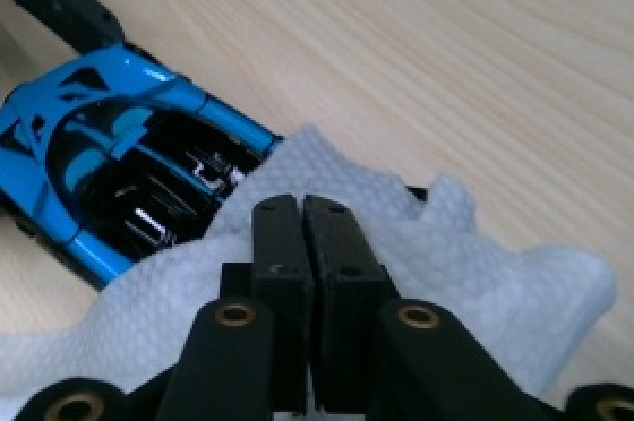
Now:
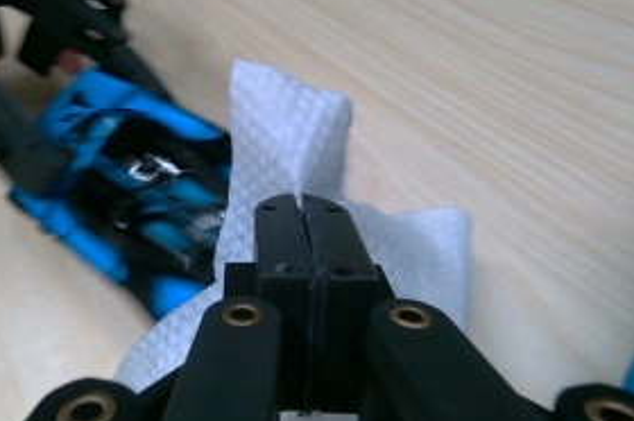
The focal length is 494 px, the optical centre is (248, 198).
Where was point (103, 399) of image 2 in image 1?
on the gripper
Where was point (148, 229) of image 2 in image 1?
moved
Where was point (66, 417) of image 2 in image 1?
on the gripper
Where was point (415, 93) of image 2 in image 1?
[392, 80]
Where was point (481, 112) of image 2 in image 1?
[471, 109]
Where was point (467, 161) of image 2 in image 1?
[458, 179]
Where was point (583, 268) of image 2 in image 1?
[594, 327]
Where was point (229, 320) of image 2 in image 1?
on the gripper
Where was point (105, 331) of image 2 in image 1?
out of view
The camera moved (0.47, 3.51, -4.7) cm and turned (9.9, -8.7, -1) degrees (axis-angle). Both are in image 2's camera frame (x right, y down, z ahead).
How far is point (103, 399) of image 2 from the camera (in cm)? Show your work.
In image 1: it moves with the camera, so can't triangulate
Estimated depth: about 5.5 cm
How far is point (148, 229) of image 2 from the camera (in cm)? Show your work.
In image 1: it moved, so can't triangulate
Estimated depth: about 16.7 cm
